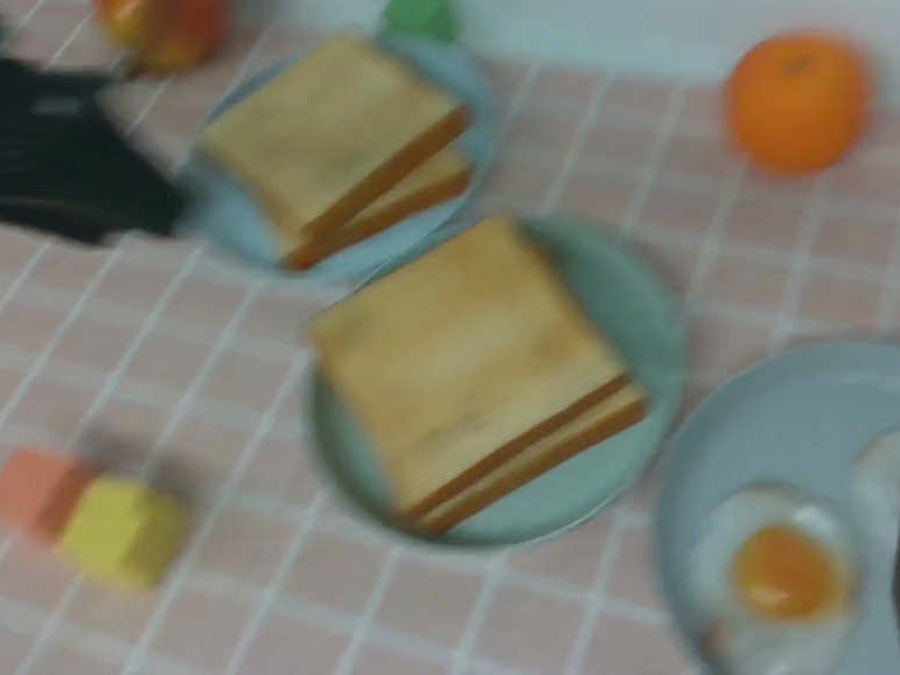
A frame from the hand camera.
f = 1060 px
narrower than 11 centimetres, the yellow block @ x=124, y=533?
Answer:
Yes.
Measure the yellow block @ x=124, y=533 to the grey-blue plate @ x=632, y=308, straight line. Give it in centimeters. Number only.
Answer:
26.4
